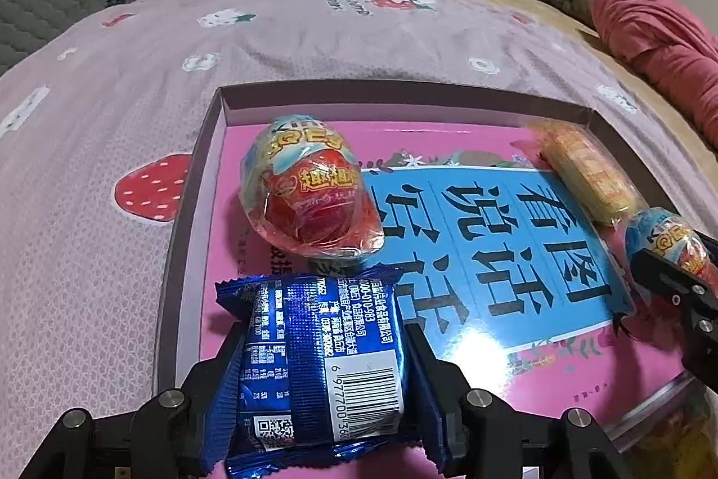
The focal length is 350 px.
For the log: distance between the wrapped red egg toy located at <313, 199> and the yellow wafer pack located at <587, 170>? 7.0 inches
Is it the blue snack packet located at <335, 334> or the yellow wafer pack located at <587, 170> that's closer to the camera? the blue snack packet
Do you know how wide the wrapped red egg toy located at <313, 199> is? 1.9 inches
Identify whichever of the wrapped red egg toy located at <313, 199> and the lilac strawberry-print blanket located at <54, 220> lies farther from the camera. the lilac strawberry-print blanket
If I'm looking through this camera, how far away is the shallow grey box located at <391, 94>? 8.4 inches
